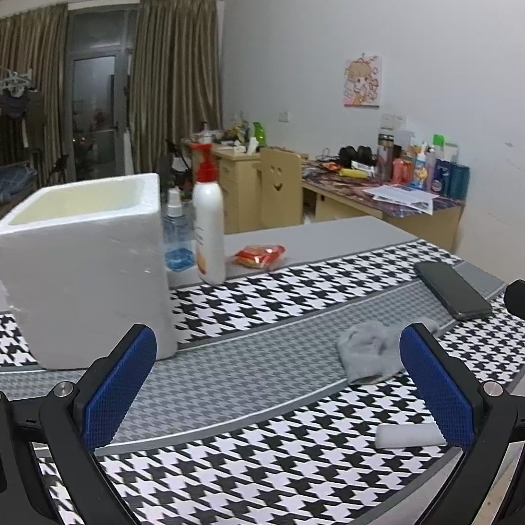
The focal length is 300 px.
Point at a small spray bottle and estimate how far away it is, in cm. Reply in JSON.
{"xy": [177, 232], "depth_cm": 43.9}
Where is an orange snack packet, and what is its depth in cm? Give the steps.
Pixel: (259, 255)
Opposite edges: (232, 258), (281, 257)
Apparent size = √((281 − 232)² + (258 − 257)²) = 49 px
True size ≈ 8.1 cm
Distance = focal length × true size ÷ apparent size = 300 × 8.1 ÷ 49 = 49.6 cm
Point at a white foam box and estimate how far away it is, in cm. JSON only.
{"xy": [83, 261], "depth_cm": 20.8}
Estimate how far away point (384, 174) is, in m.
1.290
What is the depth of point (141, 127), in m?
3.229
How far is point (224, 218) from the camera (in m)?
2.262
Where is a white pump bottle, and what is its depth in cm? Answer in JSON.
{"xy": [209, 218], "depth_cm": 38.5}
